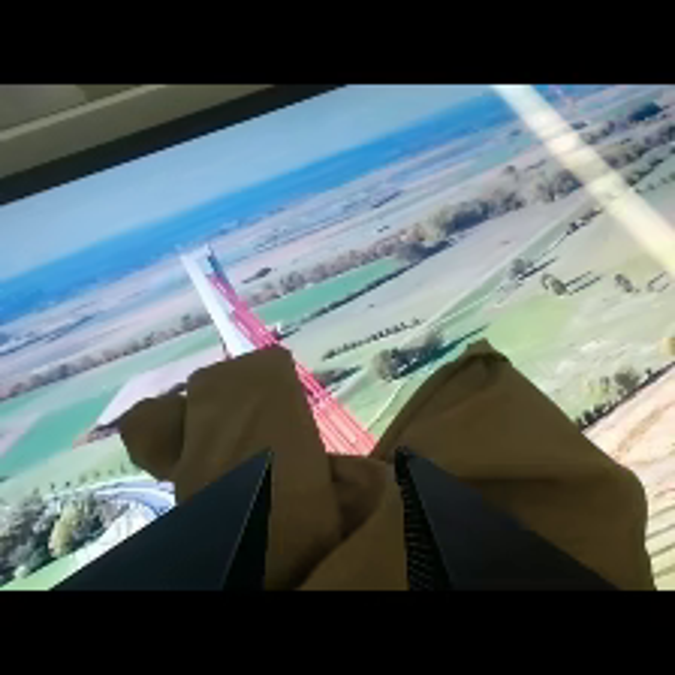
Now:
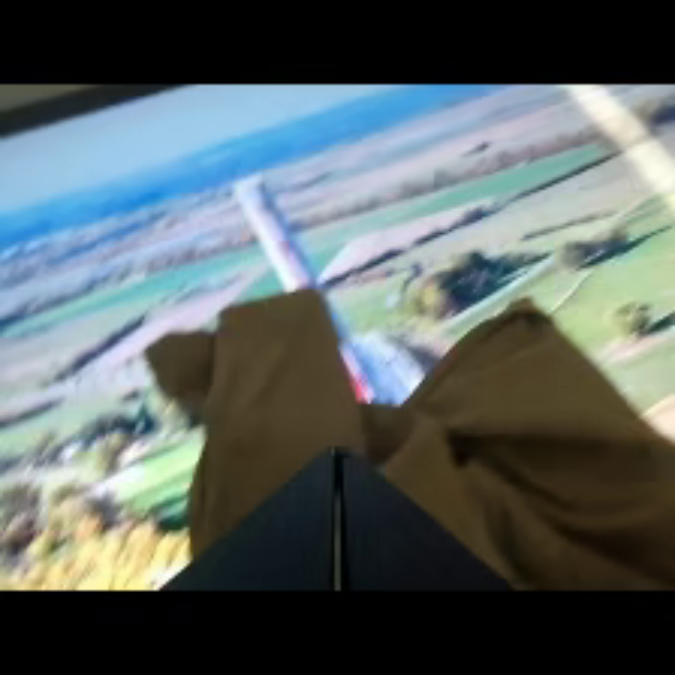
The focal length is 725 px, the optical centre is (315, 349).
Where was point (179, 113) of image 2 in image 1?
[143, 193]
